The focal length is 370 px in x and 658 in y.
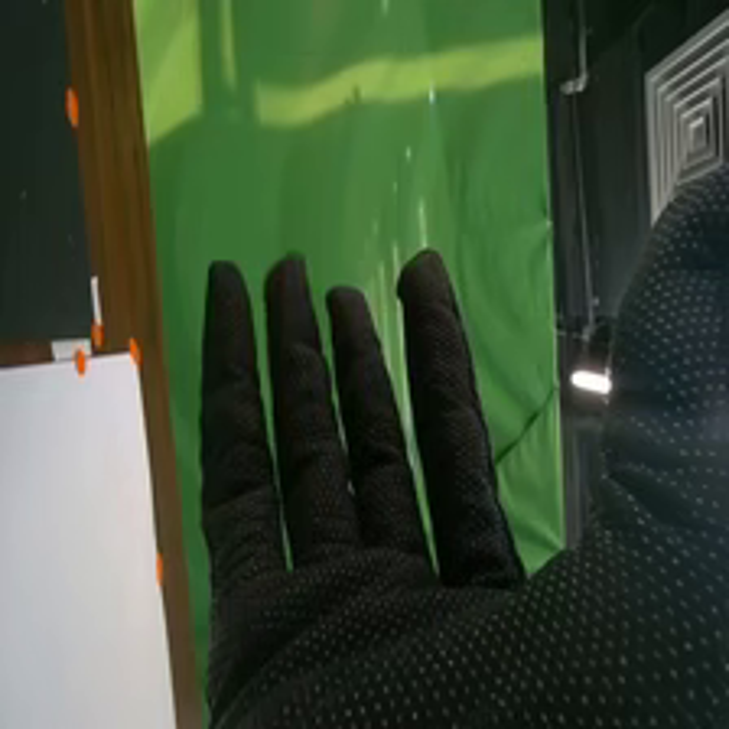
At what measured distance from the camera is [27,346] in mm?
272

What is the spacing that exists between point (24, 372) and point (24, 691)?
12.3cm

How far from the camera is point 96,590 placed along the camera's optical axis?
0.319 metres

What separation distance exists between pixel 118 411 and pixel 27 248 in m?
0.127

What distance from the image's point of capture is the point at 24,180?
0.931 feet

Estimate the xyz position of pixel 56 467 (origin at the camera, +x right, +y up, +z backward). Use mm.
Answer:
(-246, -47, -288)

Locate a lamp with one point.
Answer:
(590, 382)

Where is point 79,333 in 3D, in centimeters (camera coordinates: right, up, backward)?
(-26.1, 1.5, -33.0)

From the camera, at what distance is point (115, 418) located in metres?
0.372

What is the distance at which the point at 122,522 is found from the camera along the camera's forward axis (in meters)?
0.367

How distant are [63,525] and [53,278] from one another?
11.5 cm

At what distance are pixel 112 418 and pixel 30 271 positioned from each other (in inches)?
4.42

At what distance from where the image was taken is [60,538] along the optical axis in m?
0.285

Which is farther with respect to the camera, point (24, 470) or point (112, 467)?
point (112, 467)

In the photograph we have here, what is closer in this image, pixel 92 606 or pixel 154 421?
pixel 92 606

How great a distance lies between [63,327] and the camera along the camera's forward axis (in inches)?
12.19

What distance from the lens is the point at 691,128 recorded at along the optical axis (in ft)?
4.215
